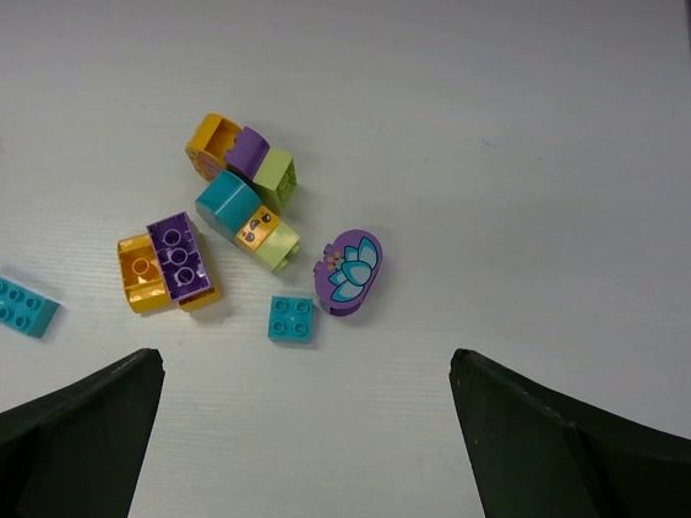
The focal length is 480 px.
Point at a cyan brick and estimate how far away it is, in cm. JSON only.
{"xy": [228, 202], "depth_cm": 34.3}
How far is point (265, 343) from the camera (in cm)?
37.6
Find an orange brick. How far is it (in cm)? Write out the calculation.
Position in the image: (142, 273)
Endpoints: (128, 238), (152, 311)
Apparent size = √((152 - 128)² + (311 - 238)²) = 77 px
Real size ≈ 6.1 cm
Distance from the camera = focal length · real size / apparent size = 480 · 6.1 / 77 = 38.0 cm
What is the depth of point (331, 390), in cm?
36.4
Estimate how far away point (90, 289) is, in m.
0.393
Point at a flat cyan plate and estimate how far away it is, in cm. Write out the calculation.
Position in the image: (12, 303)
Endpoints: (1, 324), (19, 285)
Apparent size = √((19 - 1)² + (324 - 285)²) = 43 px
Real size ≈ 3.2 cm
Distance from the camera = focal length · real size / apparent size = 480 · 3.2 / 43 = 35.7 cm
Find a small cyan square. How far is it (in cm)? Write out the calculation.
Position in the image: (292, 316)
Endpoints: (268, 317), (313, 321)
Apparent size = √((313 - 268)² + (321 - 317)²) = 45 px
Real size ≈ 3.4 cm
Distance from the camera = focal length · real size / apparent size = 480 · 3.4 / 45 = 36.3 cm
